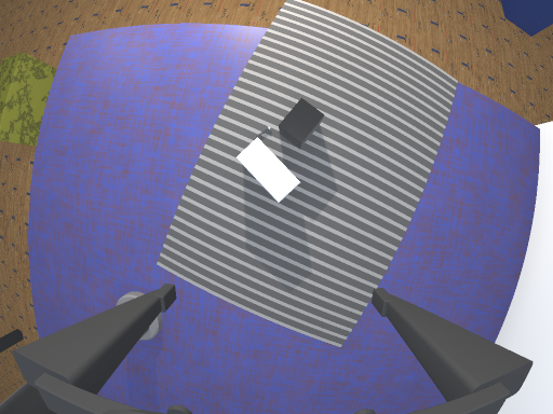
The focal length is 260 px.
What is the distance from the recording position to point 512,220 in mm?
366

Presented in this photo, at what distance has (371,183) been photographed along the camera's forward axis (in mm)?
373

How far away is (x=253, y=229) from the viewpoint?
383 millimetres

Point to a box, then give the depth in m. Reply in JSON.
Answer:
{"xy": [268, 169], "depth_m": 0.319}

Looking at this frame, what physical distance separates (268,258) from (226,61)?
1.032 feet

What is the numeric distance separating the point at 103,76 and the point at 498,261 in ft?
2.73

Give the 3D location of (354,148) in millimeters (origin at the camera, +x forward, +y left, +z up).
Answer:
(370, -116, 87)

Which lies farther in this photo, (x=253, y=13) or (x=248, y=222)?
(x=253, y=13)

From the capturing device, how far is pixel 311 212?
37.8 cm

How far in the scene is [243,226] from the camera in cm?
38.3

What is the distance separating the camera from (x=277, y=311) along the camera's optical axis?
38.9 centimetres

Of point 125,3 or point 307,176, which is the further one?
point 125,3

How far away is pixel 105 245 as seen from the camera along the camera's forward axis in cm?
39.4

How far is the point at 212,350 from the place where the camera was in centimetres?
39.8

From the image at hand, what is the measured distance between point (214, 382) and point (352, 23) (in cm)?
68.4

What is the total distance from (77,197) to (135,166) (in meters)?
0.15

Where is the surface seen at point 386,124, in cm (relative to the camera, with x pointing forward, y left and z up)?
(36.6, -16.8, 12.7)

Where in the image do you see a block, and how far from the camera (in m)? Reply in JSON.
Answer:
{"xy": [300, 123], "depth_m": 0.321}

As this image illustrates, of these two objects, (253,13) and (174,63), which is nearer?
(174,63)
